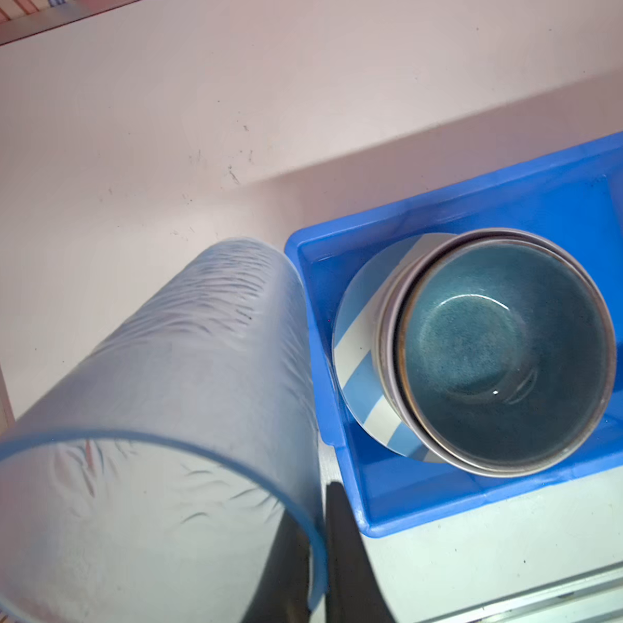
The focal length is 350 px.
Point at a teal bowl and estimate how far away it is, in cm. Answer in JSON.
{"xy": [505, 351], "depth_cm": 28.3}
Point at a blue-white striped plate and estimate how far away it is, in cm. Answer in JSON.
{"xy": [356, 323], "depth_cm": 33.1}
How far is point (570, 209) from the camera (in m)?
0.373
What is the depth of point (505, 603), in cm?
37.6
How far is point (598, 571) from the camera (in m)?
0.375
